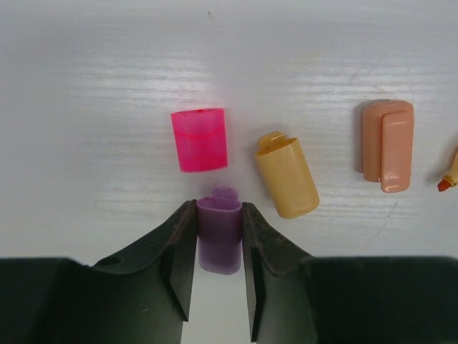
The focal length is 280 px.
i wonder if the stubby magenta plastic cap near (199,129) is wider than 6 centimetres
no
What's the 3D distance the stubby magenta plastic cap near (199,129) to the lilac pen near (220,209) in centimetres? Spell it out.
four centimetres
